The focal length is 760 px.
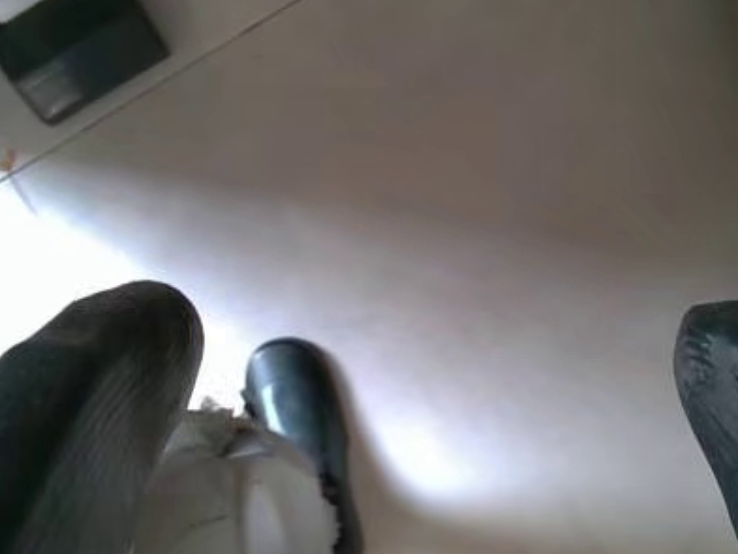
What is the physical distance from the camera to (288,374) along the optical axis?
61.5cm

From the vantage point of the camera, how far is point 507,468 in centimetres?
62.7

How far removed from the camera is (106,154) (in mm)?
619

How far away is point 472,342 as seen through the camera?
629mm

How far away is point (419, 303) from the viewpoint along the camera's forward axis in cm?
63.8

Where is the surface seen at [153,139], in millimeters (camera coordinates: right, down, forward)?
(-177, -112, 621)

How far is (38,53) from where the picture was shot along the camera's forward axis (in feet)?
1.909

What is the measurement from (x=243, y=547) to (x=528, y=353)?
0.399 meters

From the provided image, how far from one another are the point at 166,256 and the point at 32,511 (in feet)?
1.914

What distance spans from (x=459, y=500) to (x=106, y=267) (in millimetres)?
347

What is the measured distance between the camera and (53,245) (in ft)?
2.014

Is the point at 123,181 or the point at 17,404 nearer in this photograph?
the point at 17,404

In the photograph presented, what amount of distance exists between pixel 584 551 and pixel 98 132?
0.529 m

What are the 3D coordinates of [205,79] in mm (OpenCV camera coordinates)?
(-134, -161, 621)

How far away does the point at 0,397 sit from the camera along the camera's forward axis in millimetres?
66

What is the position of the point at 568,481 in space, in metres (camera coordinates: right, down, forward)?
(0.165, 0.170, 0.627)

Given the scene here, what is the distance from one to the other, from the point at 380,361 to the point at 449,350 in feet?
0.192

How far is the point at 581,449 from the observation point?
62.7 centimetres

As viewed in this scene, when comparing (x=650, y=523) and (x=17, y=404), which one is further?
(x=650, y=523)

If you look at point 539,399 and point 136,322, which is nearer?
point 136,322

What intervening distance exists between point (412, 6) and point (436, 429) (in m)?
0.352
